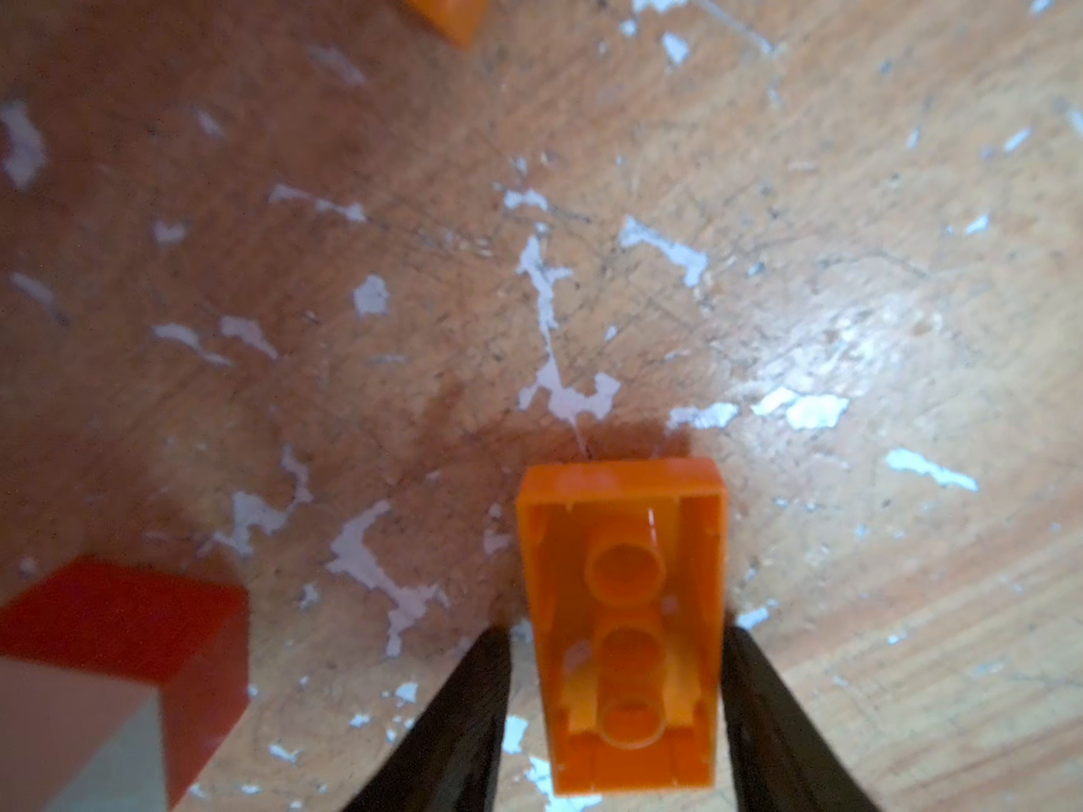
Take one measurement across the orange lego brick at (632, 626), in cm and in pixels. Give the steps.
Physical span ≈ 3.2 cm
Endpoints: (533, 632), (724, 621)
Span in the image = √((724 − 533)² + (632 − 621)²) = 191 px
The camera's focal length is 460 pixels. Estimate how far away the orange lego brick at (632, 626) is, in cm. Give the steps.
Distance from the camera = focal length × physical span / span in the image = 460 × 3.2 / 191 = 7.7 cm
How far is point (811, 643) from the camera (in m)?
0.10
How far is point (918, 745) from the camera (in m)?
0.11
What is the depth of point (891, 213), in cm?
6.8
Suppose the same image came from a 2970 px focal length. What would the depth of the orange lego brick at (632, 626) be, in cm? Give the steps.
Distance from the camera = focal length × physical span / span in the image = 2970 × 3.2 / 191 = 49.8 cm
